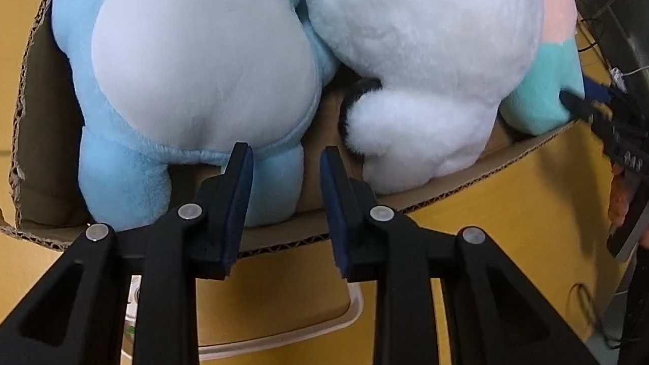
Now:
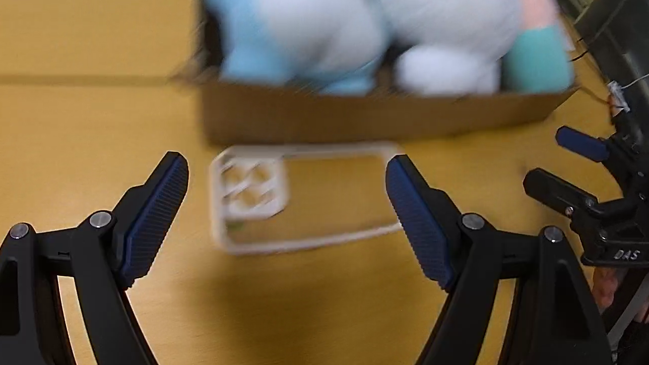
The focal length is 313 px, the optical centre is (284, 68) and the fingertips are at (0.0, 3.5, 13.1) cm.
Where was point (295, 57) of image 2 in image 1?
[159, 145]
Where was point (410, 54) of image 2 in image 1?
[365, 106]
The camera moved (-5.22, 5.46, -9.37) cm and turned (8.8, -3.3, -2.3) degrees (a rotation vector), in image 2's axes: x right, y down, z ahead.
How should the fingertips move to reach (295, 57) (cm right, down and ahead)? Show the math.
Same point in image 1: (159, 145)
Lens distortion: small
With the camera's turn undone = (159, 145) rotated by (-8.8, 3.3, 2.3) degrees = (170, 191)
Parallax in y = 191 − 57 = 134 px
Pixels from centre = 191 − 68 = 123 px
Depth = (focal length × move down − pixels from centre × move ahead) / parallax = (313 × 5.46 − 123 × (-9.37)) / 134 = (1708.98 − (-1152.51)) / 134 = 2861.49 / 134 = 21.4 cm
Right of the camera = (x − centre x) × depth / focal length = (295 − 284) × 21.4 / 313 = 0.8 cm
Down from the camera = (y − centre y) × depth / focal length = (57 − 68) × 21.4 / 313 = -0.8 cm
Offset = (right, down, depth) − fingertips = (0.8, -0.8, 21.4) − (0.0, 3.5, 13.1) = (0.8, -4.3, 8.3) cm
Would the fingertips close on that exact spot? no
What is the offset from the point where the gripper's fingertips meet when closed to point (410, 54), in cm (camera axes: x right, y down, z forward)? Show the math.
Same point in image 1: (365, 106)
Lens distortion: small
With the camera's turn undone = (365, 106) rotated by (-8.8, 3.3, 2.3) degrees = (385, 161)
Parallax in y = 161 − 54 = 107 px
Pixels from centre = 161 − 68 = 93 px
Depth = (focal length × move down − pixels from centre × move ahead) / parallax = (313 × 5.46 − 93 × (-9.37)) / 107 = (1708.98 − (-871.41)) / 107 = 2580.39 / 107 = 24.1 cm
Right of the camera ≈ 10.3 cm
Down from the camera ≈ -1.1 cm
Offset = (right, down, depth) − fingertips = (10.3, -1.1, 24.1) − (0.0, 3.5, 13.1) = (10.3, -4.6, 11.0) cm
Would the fingertips close on that exact spot? no
